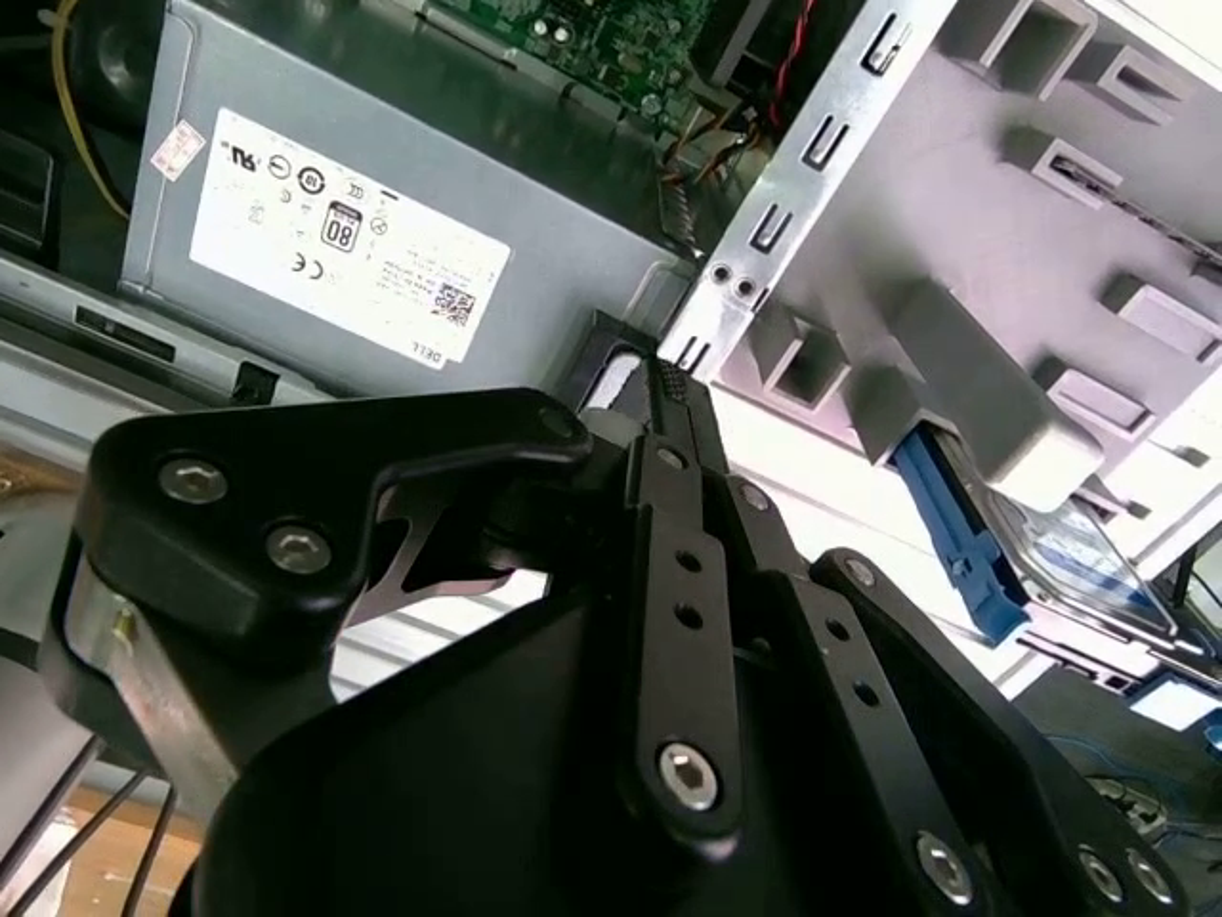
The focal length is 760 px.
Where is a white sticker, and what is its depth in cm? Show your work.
Pixel: (291, 224)
Edges: (204, 182), (483, 311)
Span in the image = sqrt((483 - 204)**2 + (311 - 182)**2) = 307 px
Real span ~ 7.7 cm
Distance = focal length * real span / span in the image = 760 * 7.7 / 307 = 19.1 cm
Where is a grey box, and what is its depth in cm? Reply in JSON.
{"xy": [367, 86], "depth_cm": 18.2}
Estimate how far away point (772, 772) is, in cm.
7.7
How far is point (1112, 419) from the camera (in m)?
0.375
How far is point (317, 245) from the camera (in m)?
0.199
